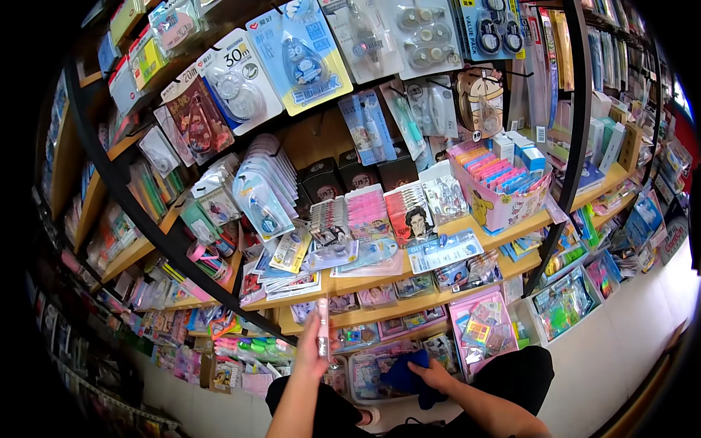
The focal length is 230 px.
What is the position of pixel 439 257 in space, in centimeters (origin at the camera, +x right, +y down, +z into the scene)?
(15.6, 7.8, 44.5)

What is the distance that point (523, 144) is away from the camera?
1.289ft

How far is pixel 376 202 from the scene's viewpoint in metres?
0.520

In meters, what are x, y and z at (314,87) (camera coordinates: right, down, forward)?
(-0.073, -0.193, 0.283)

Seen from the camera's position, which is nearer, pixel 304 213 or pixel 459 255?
pixel 459 255

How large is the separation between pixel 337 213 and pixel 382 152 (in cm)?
18.1

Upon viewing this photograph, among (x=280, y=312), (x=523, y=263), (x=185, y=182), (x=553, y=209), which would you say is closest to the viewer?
(x=553, y=209)

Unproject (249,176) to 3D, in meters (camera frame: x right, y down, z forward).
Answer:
(-0.201, -0.076, 0.354)

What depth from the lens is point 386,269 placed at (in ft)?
1.545

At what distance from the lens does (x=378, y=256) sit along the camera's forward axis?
48.4cm

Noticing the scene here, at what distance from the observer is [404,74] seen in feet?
1.113

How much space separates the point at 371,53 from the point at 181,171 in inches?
22.07

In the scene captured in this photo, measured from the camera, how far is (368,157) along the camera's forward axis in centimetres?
46.1

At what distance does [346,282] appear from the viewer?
1.580 feet

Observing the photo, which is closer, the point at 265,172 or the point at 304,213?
the point at 265,172

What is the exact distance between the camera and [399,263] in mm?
470

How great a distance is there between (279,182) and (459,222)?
40.4cm

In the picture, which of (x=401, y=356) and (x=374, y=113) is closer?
(x=374, y=113)

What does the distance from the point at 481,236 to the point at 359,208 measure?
285mm

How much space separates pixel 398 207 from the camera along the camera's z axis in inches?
18.61

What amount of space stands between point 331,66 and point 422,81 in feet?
0.679

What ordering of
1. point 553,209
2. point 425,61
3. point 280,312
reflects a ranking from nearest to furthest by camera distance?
point 425,61
point 553,209
point 280,312

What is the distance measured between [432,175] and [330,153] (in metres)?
0.272
